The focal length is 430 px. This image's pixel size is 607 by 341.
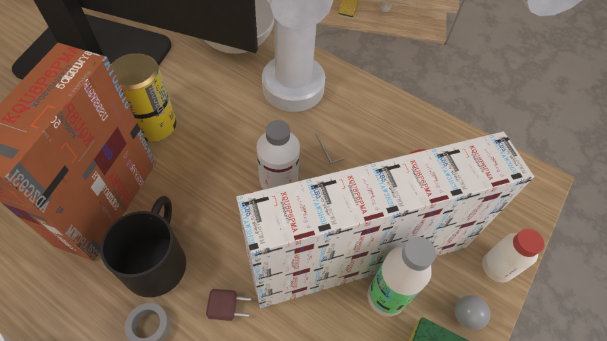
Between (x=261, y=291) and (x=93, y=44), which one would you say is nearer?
(x=261, y=291)

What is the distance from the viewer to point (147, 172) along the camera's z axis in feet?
2.02

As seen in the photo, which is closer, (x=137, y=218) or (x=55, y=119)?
(x=55, y=119)

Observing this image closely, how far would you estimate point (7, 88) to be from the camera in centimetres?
69.6

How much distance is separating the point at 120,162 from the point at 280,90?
26.0 cm

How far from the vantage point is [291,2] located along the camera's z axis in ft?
1.72

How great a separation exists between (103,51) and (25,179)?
40.6 centimetres

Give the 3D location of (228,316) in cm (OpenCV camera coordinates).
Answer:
(-8.8, 17.2, 50.6)

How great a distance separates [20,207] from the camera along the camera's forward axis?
44.3 cm

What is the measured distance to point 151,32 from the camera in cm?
76.4

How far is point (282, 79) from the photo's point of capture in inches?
26.22

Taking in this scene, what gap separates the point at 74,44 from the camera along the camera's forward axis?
675 mm

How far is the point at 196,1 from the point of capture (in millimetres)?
559

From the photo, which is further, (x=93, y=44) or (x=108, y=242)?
(x=93, y=44)

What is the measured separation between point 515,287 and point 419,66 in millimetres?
1326

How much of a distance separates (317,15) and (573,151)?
1.39 m

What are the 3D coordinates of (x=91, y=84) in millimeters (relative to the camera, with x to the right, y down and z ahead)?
(-219, -88, 445)
